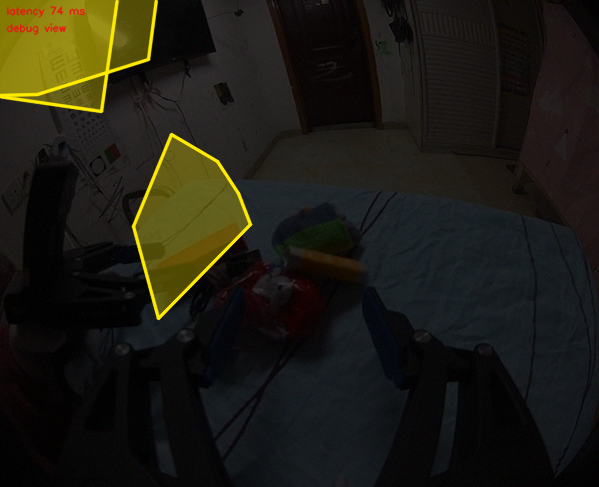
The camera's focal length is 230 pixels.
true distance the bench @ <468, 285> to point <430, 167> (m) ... 1.722
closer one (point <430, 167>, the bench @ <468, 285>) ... bench @ <468, 285>
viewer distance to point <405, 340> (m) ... 0.073
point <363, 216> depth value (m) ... 0.208
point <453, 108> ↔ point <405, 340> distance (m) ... 2.016
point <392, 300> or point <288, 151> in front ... point <392, 300>
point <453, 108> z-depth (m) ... 1.337
